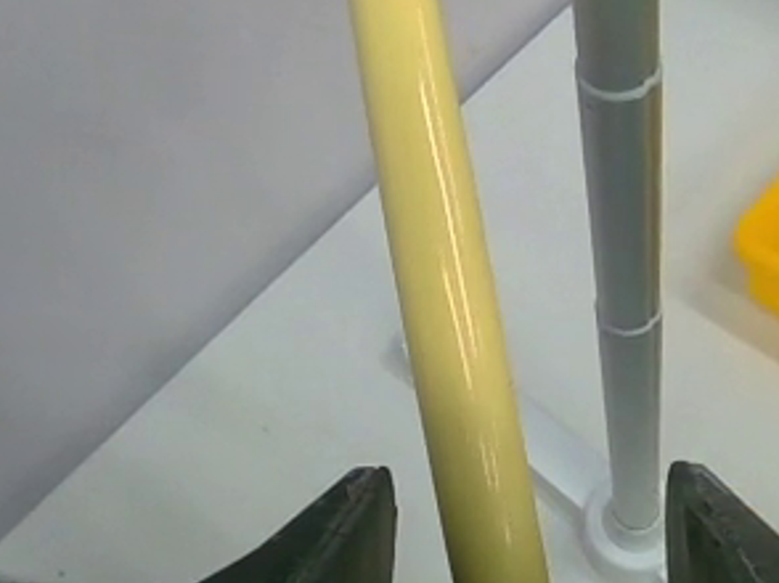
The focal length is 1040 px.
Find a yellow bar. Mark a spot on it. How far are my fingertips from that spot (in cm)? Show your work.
Where the fingertips would meet: pixel (526, 493), depth ≈ 14.9 cm
Yellow bar: pixel (449, 311), depth ≈ 11.7 cm
Forward = object depth − fingertip depth = 11.7 − 14.9 = -3.2 cm
Right of the fingertips ≈ -0.9 cm
Down from the fingertips ≈ -2.5 cm
Distance = √(forward² + right² + down²) = √((-3.2)² + (-0.9)² + (-2.5)²) = 4.2 cm
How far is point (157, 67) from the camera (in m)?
0.536
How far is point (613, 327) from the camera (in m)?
0.355
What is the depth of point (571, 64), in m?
0.779
